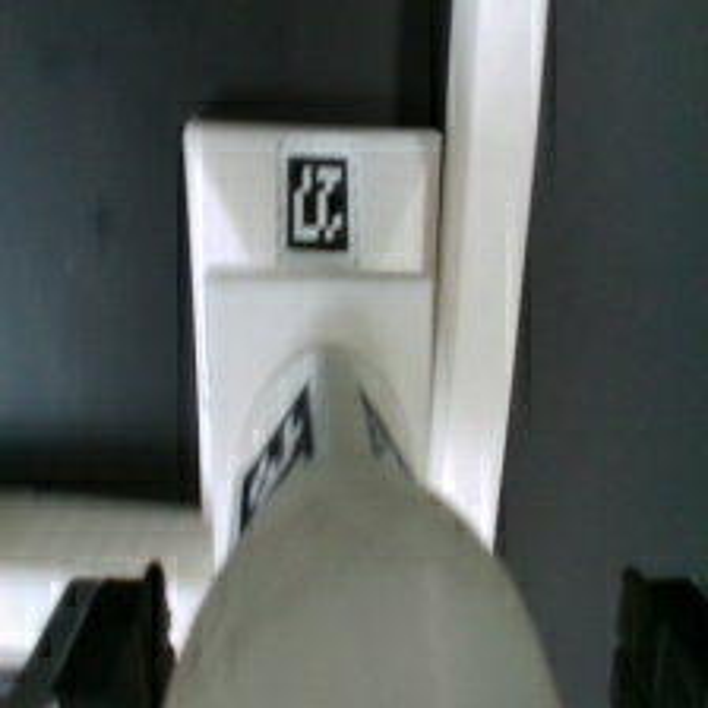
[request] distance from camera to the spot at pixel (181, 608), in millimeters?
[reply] 172 millimeters
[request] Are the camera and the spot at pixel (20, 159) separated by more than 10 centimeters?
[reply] Yes
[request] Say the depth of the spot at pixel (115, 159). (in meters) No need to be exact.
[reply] 0.17 meters
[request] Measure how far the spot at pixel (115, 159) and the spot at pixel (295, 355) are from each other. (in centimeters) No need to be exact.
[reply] 9 centimeters
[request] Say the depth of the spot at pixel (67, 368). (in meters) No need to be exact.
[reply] 0.18 meters
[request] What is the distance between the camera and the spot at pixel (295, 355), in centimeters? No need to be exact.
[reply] 12 centimeters
